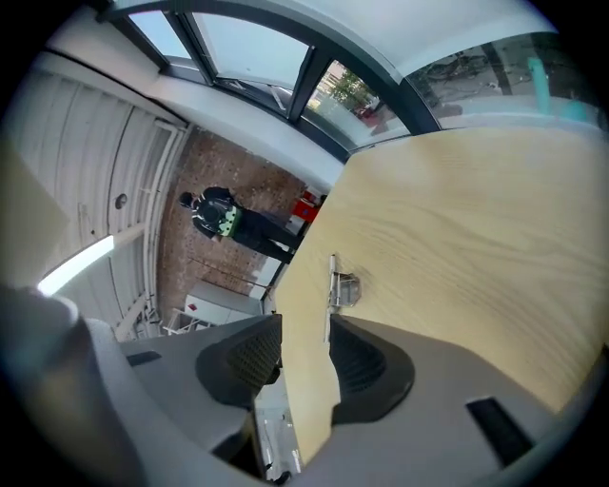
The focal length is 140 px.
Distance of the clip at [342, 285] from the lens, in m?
approx. 0.239 m
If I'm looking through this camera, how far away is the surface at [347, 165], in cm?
approx. 44.9 cm
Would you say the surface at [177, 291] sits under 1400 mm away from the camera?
no
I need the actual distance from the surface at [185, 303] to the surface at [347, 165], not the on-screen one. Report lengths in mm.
approx. 4197 mm
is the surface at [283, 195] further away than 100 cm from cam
yes
